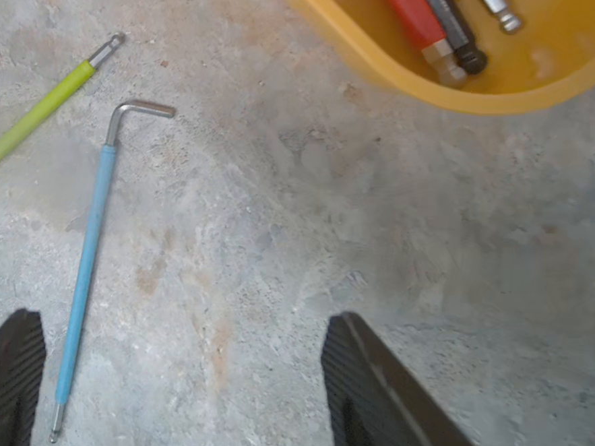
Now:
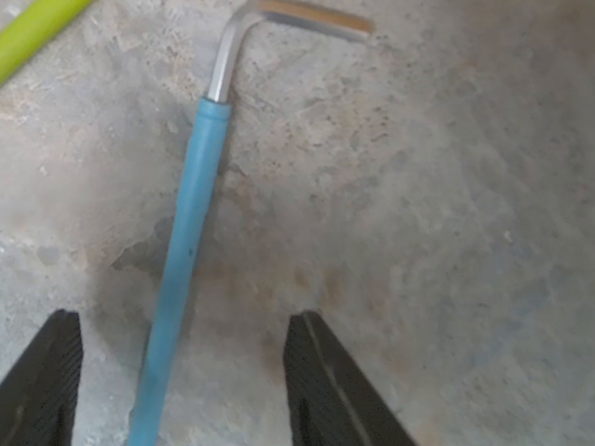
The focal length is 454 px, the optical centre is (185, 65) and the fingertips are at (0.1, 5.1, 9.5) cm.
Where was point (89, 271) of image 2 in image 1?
[54, 233]
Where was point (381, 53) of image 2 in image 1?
[182, 123]
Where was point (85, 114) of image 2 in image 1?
[55, 155]
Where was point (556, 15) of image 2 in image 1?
[255, 104]
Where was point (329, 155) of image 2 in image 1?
[163, 171]
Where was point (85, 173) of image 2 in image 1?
[54, 183]
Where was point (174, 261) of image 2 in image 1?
[92, 223]
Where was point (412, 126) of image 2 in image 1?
[198, 156]
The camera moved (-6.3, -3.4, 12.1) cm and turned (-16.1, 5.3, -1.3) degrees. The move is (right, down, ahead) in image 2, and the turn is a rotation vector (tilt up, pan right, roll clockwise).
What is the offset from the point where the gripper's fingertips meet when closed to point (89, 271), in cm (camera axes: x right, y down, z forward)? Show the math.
Match in image 1: (54, 233)
Lens distortion: small
Without the rotation = (54, 233) rotated by (16.1, -5.3, 1.3) degrees = (14, 98)
Parallax in y = 98 - 271 = -173 px
Pixels from centre = 98 - 65 = 33 px
Depth = (focal length * move down - pixels from centre * move ahead) / parallax = (454 * (-3.4) - 33 * 12.1) / (-173) = (-1543.6 - 399.3) / (-173) = -1942.9 / (-173) = 11.2 cm
Right of the camera: about -2.4 cm
Down from the camera: about 4.7 cm
Offset = (right, down, depth) - fingertips = (-2.4, 4.7, 11.2) - (0.1, 5.1, 9.5) = (-2.5, -0.4, 1.7) cm
Between the fingers? no
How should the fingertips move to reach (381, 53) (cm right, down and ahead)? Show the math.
Match in image 1: (182, 123)
Lens distortion: small
Without the rotation = (182, 123) rotated by (16.1, -5.3, 1.3) degrees = (140, -6)
Parallax in x = 140 - 381 = -241 px
Pixels from centre = 140 - 185 = -45 px
Depth = (focal length * move right - pixels from centre * move ahead) / parallax = (454 * (-6.3) - (-45) * 12.1) / (-241) = (-2860.2 - (-544.5)) / (-241) = -2315.7 / (-241) = 9.6 cm
Right of the camera = (x - centre x) * depth / focal length = (381 - 185) * 9.6 / 454 = 4.1 cm
Down from the camera = (y - centre y) * depth / focal length = (53 - 65) * 9.6 / 454 = -0.3 cm
Offset = (right, down, depth) - fingertips = (4.1, -0.3, 9.6) - (0.1, 5.1, 9.5) = (4.0, -5.4, 0.1) cm
Between the fingers? no
